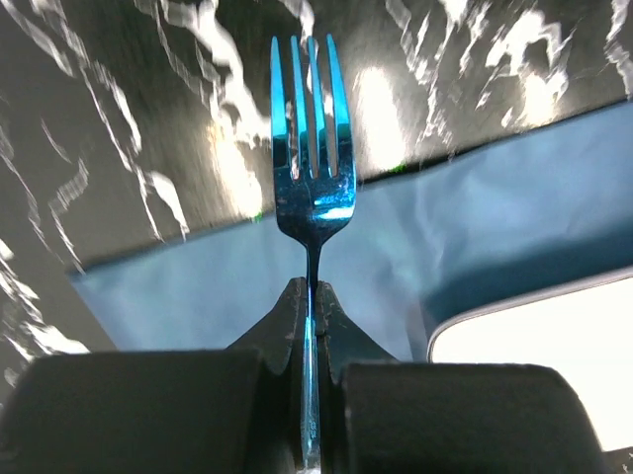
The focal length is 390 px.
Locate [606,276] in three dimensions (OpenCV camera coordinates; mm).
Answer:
(152, 19, 201)

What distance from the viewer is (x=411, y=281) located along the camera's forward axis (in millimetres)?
227

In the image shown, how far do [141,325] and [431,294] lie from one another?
0.177m

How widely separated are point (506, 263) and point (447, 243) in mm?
41

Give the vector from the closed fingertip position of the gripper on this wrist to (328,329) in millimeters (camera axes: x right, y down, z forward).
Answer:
(5, 2, -55)

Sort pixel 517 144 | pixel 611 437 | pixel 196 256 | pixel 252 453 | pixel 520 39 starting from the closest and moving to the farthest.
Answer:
pixel 252 453, pixel 520 39, pixel 517 144, pixel 196 256, pixel 611 437

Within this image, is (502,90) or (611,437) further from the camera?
(611,437)

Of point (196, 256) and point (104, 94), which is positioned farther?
point (196, 256)

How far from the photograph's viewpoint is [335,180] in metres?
0.117

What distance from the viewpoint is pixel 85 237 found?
206mm

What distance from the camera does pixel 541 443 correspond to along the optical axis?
3.0cm

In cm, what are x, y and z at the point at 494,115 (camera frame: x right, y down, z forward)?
(8.6, -6.2, 18.7)

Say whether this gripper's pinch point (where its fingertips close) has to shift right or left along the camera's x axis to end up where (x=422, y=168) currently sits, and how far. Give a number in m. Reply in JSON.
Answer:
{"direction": "right", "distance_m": 0.056}

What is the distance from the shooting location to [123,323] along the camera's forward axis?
0.232m

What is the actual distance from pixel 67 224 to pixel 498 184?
228 mm

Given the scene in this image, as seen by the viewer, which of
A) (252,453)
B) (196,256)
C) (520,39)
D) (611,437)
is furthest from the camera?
(611,437)

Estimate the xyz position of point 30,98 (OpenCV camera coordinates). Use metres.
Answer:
(-0.130, -0.064, 0.172)

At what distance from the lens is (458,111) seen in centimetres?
18.6

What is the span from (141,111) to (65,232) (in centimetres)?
8.1

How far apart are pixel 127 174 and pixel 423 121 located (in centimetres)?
14.9

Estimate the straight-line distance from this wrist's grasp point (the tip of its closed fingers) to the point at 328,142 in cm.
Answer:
5.8

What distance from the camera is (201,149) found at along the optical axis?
187 millimetres

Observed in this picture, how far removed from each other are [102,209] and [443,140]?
0.178 meters

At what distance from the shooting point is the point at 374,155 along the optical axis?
0.194m

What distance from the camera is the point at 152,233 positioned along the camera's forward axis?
20.7 cm

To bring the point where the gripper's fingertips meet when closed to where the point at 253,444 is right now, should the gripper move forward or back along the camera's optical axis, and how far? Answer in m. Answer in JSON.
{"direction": "back", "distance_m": 0.111}

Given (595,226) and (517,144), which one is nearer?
(517,144)
